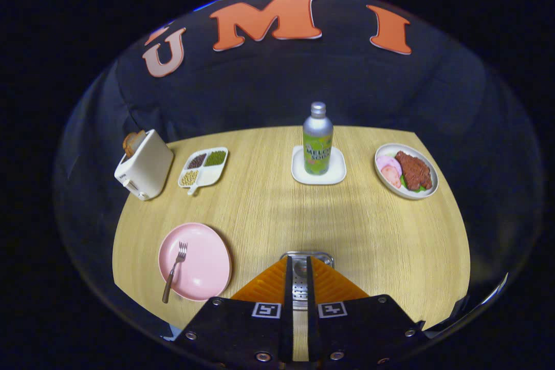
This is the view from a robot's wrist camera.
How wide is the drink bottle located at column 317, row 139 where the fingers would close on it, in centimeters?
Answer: 5.6
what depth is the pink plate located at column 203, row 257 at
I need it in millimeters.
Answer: 295
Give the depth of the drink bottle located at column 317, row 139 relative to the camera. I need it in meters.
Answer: 0.297
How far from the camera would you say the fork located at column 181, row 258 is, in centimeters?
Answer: 28.9
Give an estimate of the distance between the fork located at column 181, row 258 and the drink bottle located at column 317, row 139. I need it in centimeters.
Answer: 42.0
